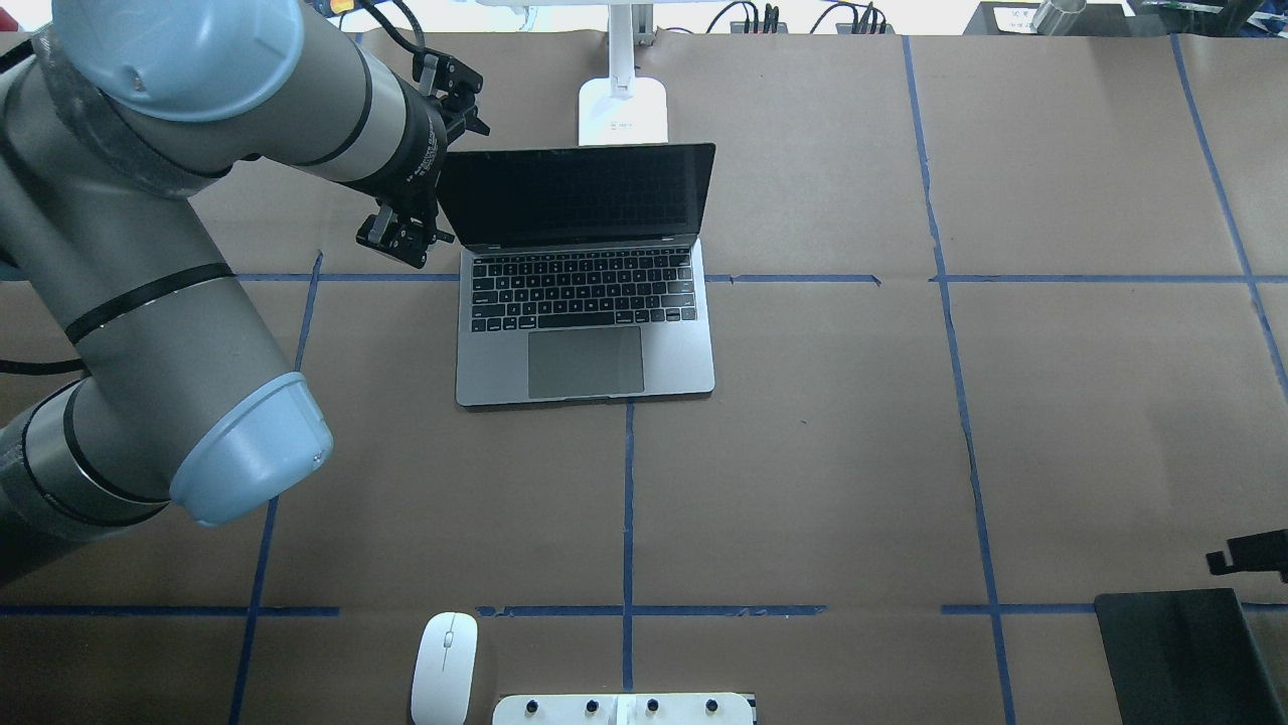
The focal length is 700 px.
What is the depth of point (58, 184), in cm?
29.9
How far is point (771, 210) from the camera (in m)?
0.935
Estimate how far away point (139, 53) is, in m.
0.261
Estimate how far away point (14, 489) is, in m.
0.337
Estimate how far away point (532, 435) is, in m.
0.822
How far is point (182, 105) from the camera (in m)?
0.277
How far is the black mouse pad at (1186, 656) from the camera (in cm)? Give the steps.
Edge pixels: (1107, 656), (1265, 656)
True size ≈ 16.0 cm
Size in the image = 1265 - 1107 = 158 px
Distance = focal length * true size / size in the image = 700 * 16.0 / 158 = 70.9 cm
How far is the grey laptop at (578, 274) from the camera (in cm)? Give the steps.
Edge pixels: (457, 277), (698, 270)
True size ≈ 30.3 cm
Size in the image = sqrt((698 - 457)^2 + (277 - 270)^2) = 241 px
Distance = focal length * true size / size in the image = 700 * 30.3 / 241 = 88.0 cm
